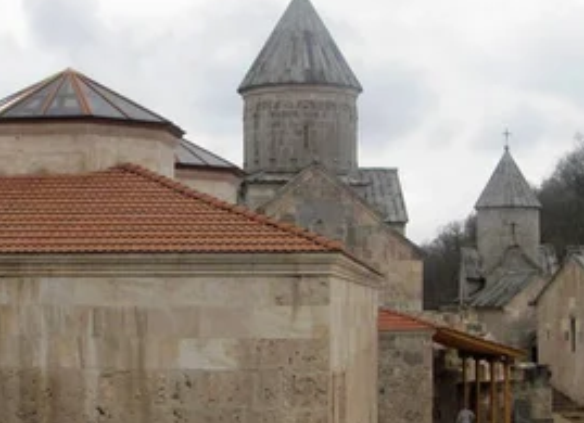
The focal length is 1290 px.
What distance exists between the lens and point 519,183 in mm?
58782

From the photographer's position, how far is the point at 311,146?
130ft

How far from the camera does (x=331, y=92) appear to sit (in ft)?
130

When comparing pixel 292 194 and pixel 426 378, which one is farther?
pixel 292 194

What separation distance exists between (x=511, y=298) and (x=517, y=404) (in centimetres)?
1978

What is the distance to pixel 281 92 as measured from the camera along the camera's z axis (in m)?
39.5

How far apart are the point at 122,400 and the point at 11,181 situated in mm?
3537

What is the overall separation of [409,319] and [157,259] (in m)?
16.3

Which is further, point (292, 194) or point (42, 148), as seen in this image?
point (292, 194)

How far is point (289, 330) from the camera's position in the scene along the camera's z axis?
13.2 m

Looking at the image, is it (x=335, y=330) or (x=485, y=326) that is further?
(x=485, y=326)

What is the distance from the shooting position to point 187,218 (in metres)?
14.1

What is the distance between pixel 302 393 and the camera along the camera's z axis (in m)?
13.2

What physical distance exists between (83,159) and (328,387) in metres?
4.56

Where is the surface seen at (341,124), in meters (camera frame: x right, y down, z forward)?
(1.53, -2.67, 39.91)

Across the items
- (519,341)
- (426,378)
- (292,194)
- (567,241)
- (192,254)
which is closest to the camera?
(192,254)

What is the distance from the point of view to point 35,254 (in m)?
13.4

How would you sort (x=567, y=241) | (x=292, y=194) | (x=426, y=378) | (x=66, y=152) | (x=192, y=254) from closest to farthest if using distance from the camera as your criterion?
(x=192, y=254) < (x=66, y=152) < (x=426, y=378) < (x=292, y=194) < (x=567, y=241)

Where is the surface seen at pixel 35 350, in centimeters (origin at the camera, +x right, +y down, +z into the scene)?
(-267, 145, 1338)

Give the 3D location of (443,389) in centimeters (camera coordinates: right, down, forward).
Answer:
(380, 446, 3239)

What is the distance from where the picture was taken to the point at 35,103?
16.0 m

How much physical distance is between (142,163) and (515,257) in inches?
1629

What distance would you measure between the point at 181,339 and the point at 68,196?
8.64 feet
